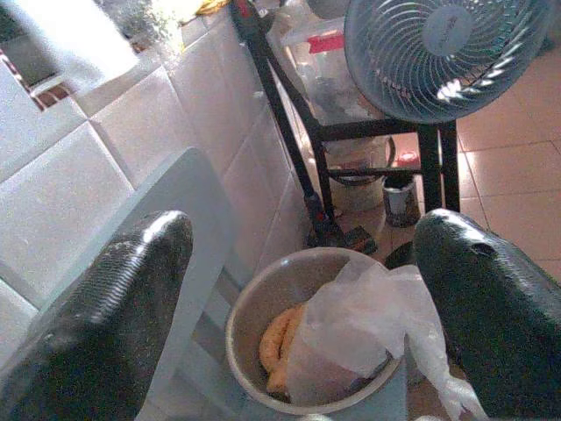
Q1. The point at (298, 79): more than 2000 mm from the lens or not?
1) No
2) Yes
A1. 1)

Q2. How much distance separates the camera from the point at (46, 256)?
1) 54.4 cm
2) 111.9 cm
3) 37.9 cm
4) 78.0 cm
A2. 3)

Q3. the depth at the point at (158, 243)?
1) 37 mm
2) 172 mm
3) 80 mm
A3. 3)

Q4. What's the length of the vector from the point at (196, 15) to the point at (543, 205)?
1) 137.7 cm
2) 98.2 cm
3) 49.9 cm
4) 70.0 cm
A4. 2)

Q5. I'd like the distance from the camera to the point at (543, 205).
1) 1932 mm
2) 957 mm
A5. 2)

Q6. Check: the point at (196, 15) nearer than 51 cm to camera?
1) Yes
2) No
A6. 2)

